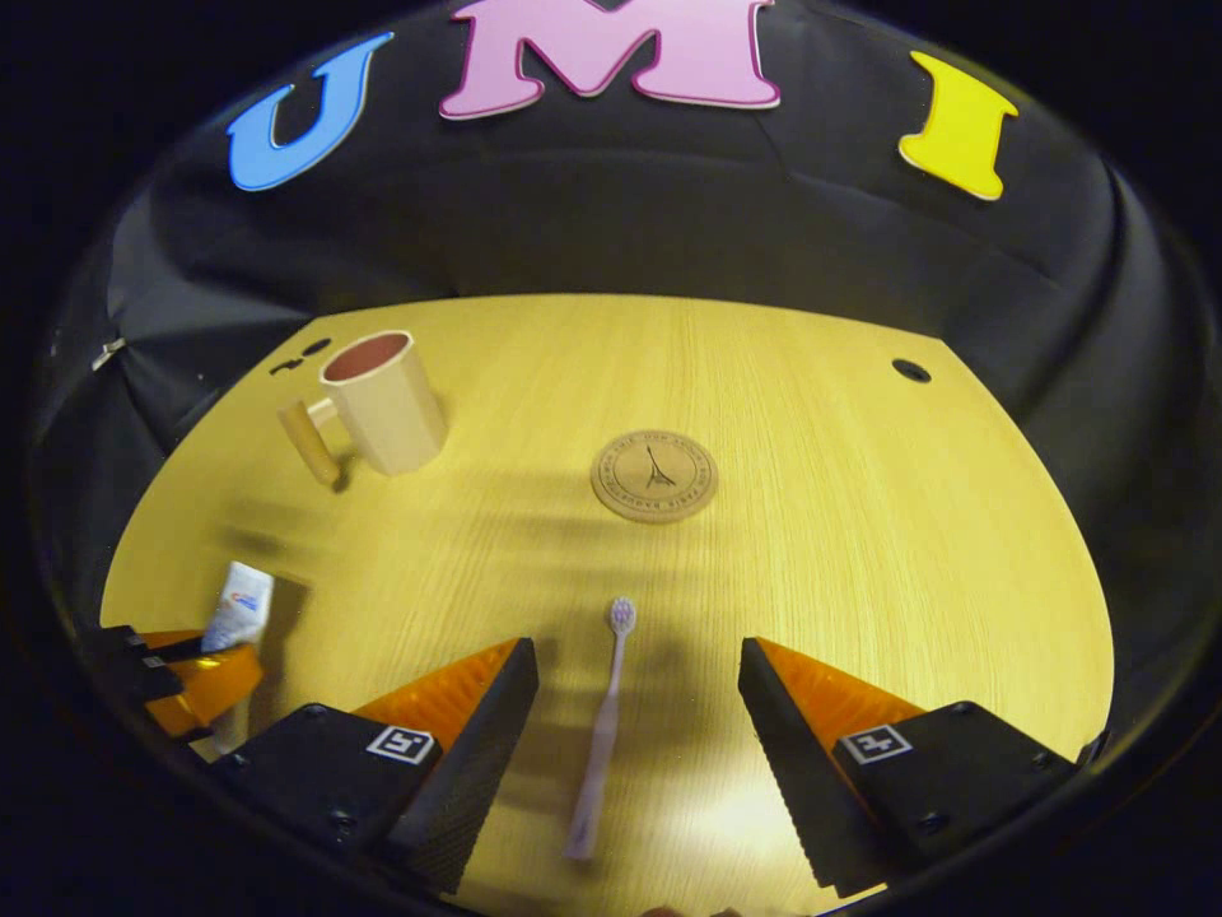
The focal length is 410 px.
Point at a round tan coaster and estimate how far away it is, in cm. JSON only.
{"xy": [653, 475], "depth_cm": 28.6}
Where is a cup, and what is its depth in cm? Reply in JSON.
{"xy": [382, 399], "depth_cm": 23.9}
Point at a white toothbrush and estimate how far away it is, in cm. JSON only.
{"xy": [607, 736], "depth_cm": 16.1}
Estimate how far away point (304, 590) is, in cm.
21.0
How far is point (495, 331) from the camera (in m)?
0.45
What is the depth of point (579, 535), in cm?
25.1
